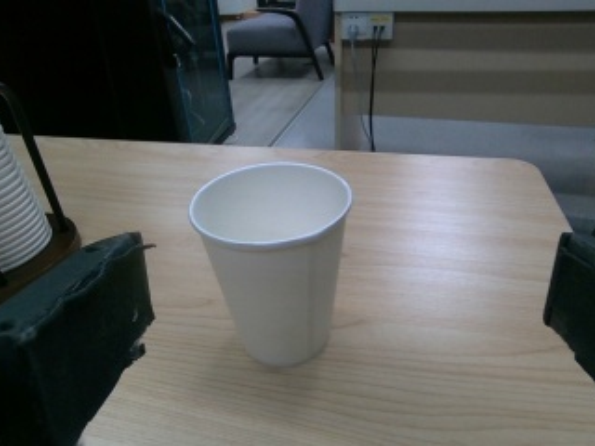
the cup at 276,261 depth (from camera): 16.7 centimeters
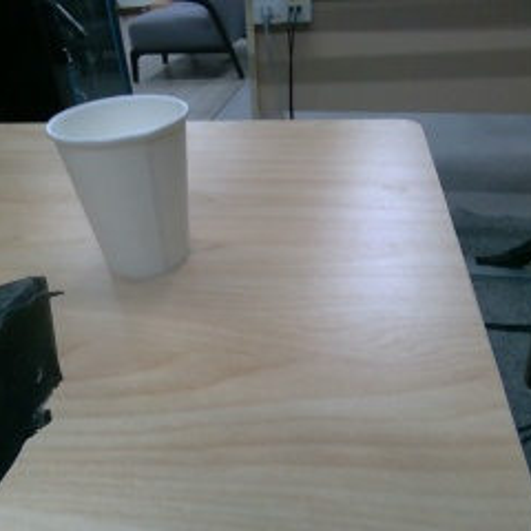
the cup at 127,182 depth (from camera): 24.7 centimeters
